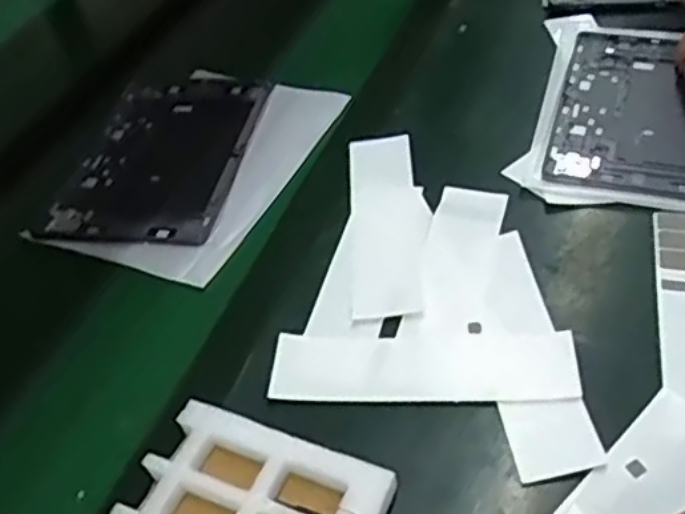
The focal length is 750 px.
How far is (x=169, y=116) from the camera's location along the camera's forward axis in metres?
0.81

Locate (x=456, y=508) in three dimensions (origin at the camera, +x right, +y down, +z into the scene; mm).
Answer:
(72, 157, 470)

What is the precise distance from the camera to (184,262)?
0.65m

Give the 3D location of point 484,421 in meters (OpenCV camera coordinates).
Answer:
(0.097, 0.111, 0.507)

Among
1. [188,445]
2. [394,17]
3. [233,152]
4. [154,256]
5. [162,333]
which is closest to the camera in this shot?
[188,445]

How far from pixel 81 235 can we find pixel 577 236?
1.399 ft

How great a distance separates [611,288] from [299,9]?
0.52 metres

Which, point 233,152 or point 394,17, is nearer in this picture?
point 233,152

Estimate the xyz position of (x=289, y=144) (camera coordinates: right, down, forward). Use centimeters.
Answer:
(-5.2, -11.0, 74.3)

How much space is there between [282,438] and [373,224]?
0.22 metres

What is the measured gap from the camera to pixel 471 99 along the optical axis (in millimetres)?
755

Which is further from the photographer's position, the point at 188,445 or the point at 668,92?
the point at 668,92

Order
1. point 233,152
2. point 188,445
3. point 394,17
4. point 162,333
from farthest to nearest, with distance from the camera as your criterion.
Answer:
point 394,17 > point 233,152 > point 162,333 > point 188,445

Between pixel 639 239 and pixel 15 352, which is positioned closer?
pixel 639 239

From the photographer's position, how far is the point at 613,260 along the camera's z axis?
0.59m

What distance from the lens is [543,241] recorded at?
2.004 ft

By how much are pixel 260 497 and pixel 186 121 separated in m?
0.45

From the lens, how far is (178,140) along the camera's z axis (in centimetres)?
77.5

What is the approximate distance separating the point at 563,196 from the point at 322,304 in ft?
0.76

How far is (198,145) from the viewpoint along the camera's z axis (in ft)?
2.50

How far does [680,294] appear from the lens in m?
0.56

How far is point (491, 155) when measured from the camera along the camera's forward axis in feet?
2.30

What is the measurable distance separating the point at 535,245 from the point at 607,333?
104mm
